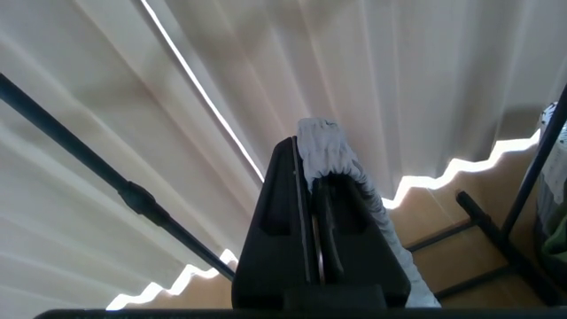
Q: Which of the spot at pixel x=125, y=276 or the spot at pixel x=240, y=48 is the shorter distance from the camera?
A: spot at pixel x=240, y=48
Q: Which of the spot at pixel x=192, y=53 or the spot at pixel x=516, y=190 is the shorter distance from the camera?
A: spot at pixel x=192, y=53
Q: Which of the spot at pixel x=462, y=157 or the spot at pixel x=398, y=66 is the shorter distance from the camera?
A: spot at pixel x=398, y=66
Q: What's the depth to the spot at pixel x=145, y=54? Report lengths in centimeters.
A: 56.8
